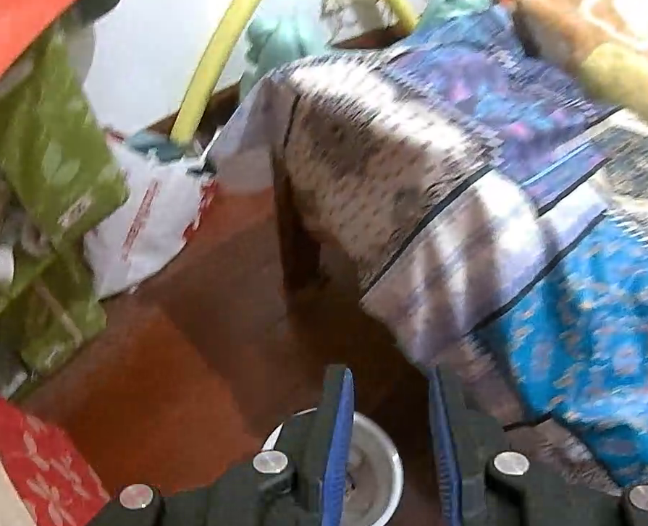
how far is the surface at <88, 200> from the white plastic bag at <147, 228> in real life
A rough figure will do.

Approximately 31 centimetres.

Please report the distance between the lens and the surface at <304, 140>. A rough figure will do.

Approximately 51 centimetres.

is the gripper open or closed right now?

the gripper is open, with a gap between its two jaws.

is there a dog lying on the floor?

no, there's no dog on the floor.

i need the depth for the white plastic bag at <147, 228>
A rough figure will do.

Approximately 85 centimetres.

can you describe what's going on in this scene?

the camera looks down past two black and blue gripper jaws at a reddish-brown floor, with a round white object between them. on the right, a patterned patchwork cloth in blue, purple and beige hangs over a piece of furniture with a dark leg. on the left there's a green patterned covering, a white plastic bag and some red patterned material.

